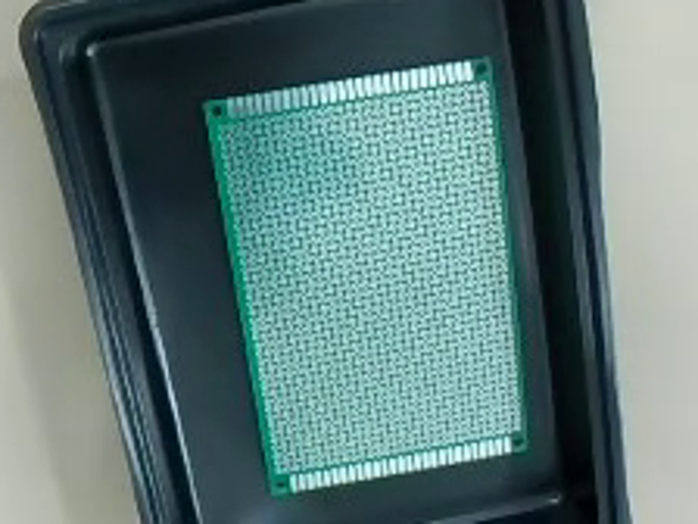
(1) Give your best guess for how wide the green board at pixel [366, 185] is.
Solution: 7.7 cm
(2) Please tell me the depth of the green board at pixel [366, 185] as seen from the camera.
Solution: 30.4 cm
